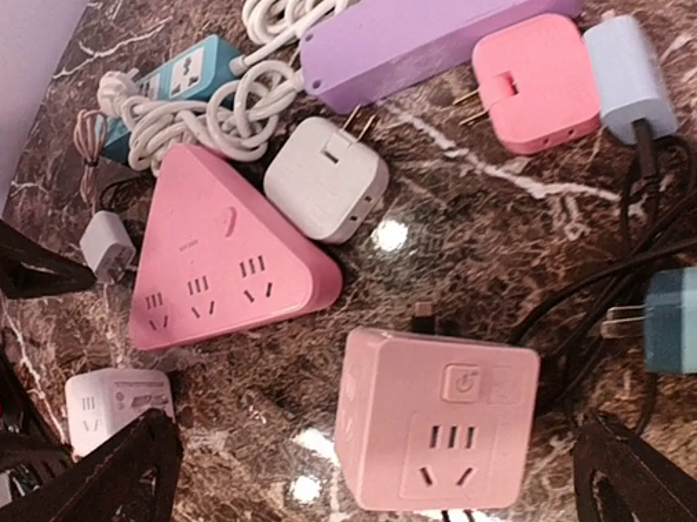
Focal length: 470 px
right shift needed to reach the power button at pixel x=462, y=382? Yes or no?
Yes.

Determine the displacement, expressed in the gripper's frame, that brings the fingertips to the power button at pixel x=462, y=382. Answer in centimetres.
The hand-frame displacement from the fingertips to the power button at pixel x=462, y=382 is 2.6 cm right, 2.4 cm down and 4.1 cm forward.

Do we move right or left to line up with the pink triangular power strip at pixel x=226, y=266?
Measured against the claw, the pink triangular power strip at pixel x=226, y=266 lies left.

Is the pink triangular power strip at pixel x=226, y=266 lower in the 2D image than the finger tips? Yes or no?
No.

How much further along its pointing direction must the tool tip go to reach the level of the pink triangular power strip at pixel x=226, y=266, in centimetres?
Along the gripper's pointing direction, the pink triangular power strip at pixel x=226, y=266 lies ahead of the fingertips by 14.0 cm.

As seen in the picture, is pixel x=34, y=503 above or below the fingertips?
In the picture, pixel x=34, y=503 is below the fingertips.

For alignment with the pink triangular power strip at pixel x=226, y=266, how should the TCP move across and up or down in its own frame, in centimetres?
The in-plane displacement from the gripper axis to the pink triangular power strip at pixel x=226, y=266 amounts to 8.1 cm left and 4.6 cm down.

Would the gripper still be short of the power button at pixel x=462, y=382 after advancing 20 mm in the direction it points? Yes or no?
Yes.

